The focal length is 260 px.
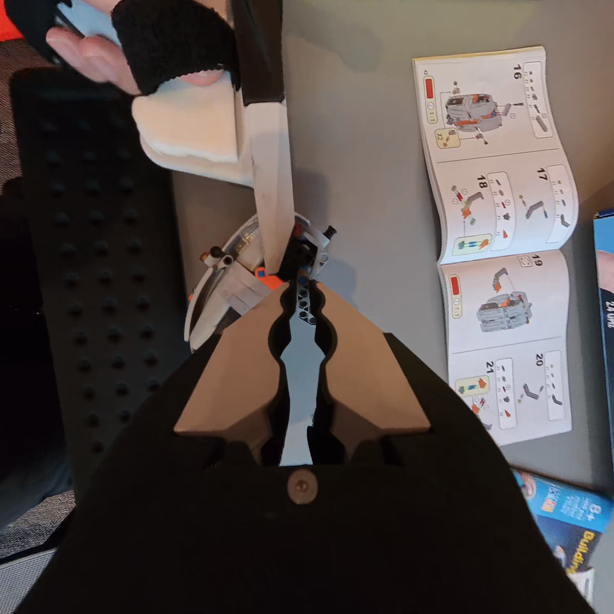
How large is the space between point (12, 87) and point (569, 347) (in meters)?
0.51

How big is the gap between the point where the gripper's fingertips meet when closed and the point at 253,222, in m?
0.05

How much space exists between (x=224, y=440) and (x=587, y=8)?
1.493ft

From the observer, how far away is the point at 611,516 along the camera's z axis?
0.27 metres

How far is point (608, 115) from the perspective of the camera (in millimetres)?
248

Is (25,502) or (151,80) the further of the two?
(25,502)

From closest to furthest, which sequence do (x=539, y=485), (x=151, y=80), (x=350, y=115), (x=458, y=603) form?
(x=458, y=603), (x=151, y=80), (x=350, y=115), (x=539, y=485)

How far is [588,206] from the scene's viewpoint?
0.25m

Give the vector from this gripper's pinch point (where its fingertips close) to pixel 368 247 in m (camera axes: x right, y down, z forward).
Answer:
(0.057, -0.041, 0.080)

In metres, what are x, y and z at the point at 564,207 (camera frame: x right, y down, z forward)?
(0.227, -0.088, 0.227)

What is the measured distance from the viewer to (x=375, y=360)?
0.277 feet

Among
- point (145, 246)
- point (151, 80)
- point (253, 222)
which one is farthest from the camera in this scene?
point (145, 246)

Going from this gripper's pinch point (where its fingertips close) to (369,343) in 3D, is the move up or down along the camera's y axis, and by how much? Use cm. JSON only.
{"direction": "down", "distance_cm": 2.6}

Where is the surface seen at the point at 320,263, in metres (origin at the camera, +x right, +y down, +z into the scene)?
(0.009, -0.029, 0.168)

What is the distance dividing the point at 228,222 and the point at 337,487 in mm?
214

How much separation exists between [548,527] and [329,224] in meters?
0.38

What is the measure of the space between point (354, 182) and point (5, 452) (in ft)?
1.27

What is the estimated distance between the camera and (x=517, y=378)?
0.25m

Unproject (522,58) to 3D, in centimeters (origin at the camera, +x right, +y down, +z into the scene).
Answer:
(19.6, -22.6, 23.4)

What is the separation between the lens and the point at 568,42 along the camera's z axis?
0.24 metres

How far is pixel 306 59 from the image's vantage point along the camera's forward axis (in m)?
0.22

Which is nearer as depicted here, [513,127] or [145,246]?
[145,246]

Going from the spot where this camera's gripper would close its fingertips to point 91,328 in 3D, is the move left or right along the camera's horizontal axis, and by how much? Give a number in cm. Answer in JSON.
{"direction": "left", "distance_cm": 16.1}

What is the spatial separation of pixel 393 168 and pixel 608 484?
0.39 metres

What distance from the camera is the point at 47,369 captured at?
0.25 meters

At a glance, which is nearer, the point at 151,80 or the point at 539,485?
the point at 151,80

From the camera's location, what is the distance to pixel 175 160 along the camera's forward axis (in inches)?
4.12
